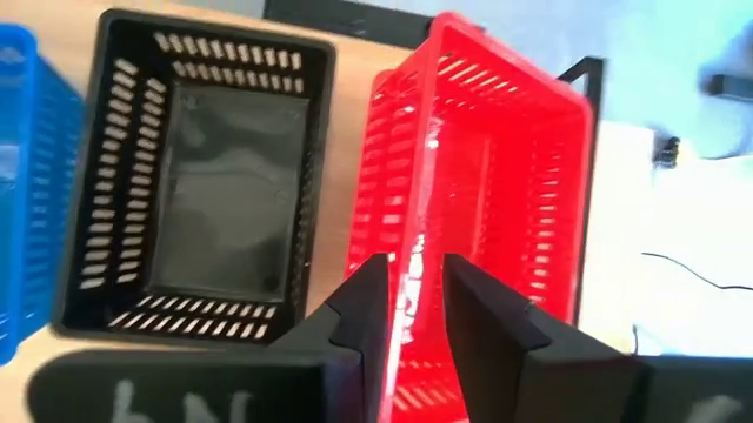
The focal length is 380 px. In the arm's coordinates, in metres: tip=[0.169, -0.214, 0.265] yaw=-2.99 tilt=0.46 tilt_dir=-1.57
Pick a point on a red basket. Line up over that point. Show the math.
Red basket: at (482, 187)
Spot straight below the gripper: (379, 260)
Error right in the picture ≈ 0.063 m
Error up in the picture ≈ 0.045 m
Picture right, in the arm's axes = (cos(yaw), sin(yaw)) = (cos(-2.99), sin(-2.99)) = (-0.989, -0.151)
Picture up, in the arm's axes = (-sin(yaw), cos(yaw)) = (0.151, -0.989)
Move = error right · picture right + error up · picture up = 0.063 · (-0.989, -0.151) + 0.045 · (0.151, -0.989) = (-0.056, -0.054) m
Goal = tip + move = (0.169, -0.214) + (-0.056, -0.054) = (0.113, -0.268) m
Length of the move = √((-0.056)² + (-0.054)²) = 0.078 m
Lined up before moving (within 0.02 m)? 0.078 ≥ 0.02, so no
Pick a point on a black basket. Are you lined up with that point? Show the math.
Black basket: at (193, 176)
Spot straight below the gripper: (379, 260)
Error right in the picture ≈ -0.116 m
Error up in the picture ≈ 0.051 m
Picture right, in the arm's axes = (cos(yaw), sin(yaw)) = (cos(-2.99), sin(-2.99)) = (-0.989, -0.151)
Picture up, in the arm's axes = (-sin(yaw), cos(yaw)) = (0.151, -0.989)
Move = error right · picture right + error up · picture up = -0.116 · (-0.989, -0.151) + 0.051 · (0.151, -0.989) = (0.122, -0.033) m
Goal = tip + move = (0.169, -0.214) + (0.122, -0.033) = (0.291, -0.247) m
Length of the move = √(0.122² + (-0.033)²) = 0.126 m
Lined up (within 0.02 m)? 0.126 ≥ 0.02, so no
